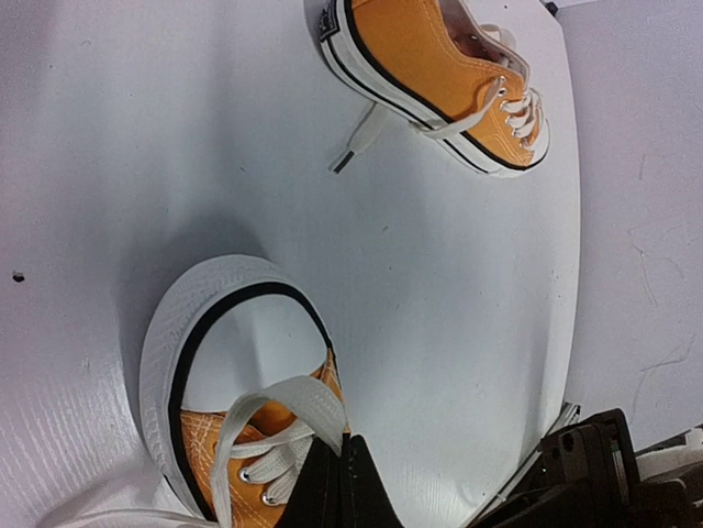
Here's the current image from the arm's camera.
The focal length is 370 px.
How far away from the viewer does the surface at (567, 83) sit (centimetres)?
48.8
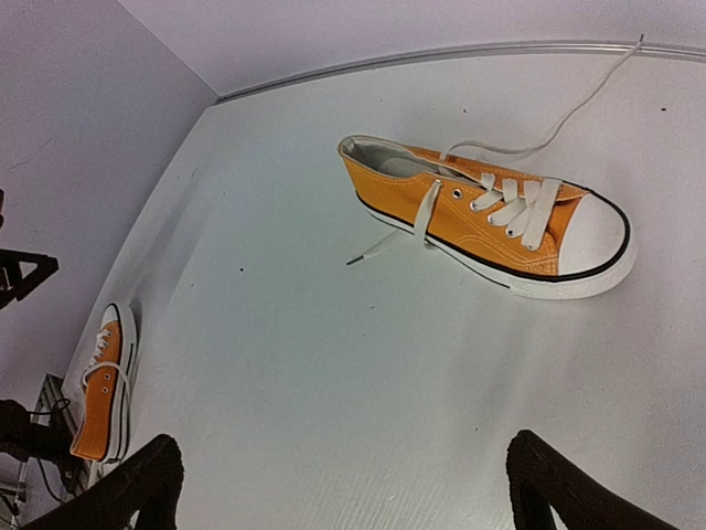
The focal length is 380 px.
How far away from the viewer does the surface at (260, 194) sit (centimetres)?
49.2
